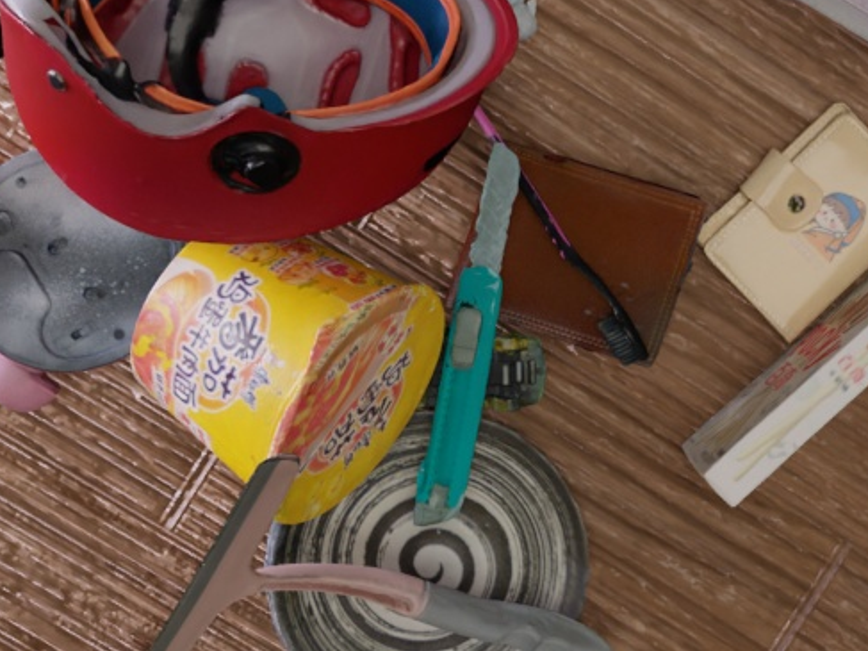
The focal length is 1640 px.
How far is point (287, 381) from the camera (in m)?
0.782
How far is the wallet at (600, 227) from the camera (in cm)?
90.1
